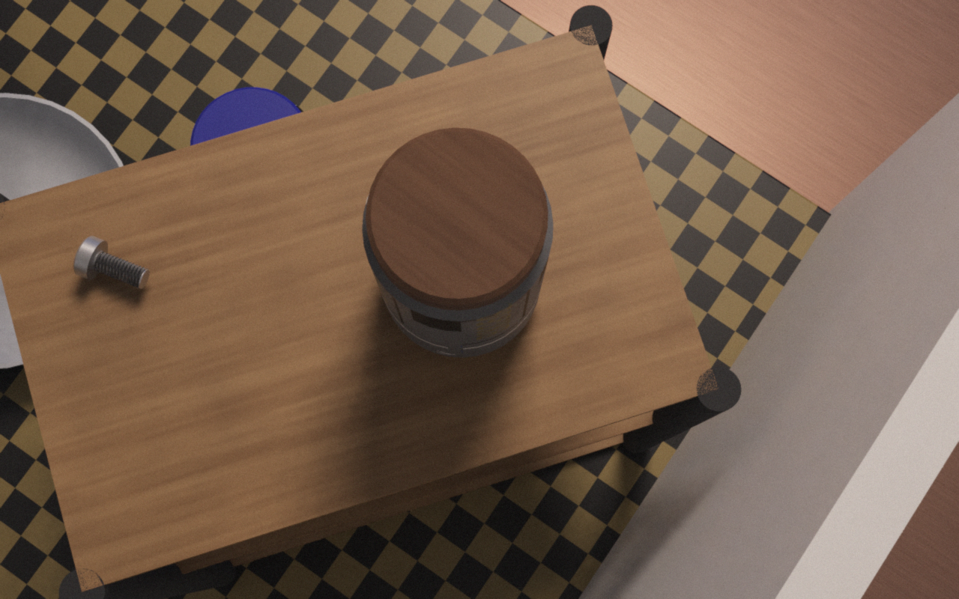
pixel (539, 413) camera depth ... 58.3 cm.
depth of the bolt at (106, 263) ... 58.2 cm.
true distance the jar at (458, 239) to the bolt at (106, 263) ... 19.7 cm.
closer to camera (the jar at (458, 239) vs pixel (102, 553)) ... The jar at (458, 239).
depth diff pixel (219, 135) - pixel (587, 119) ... 20.2 cm.
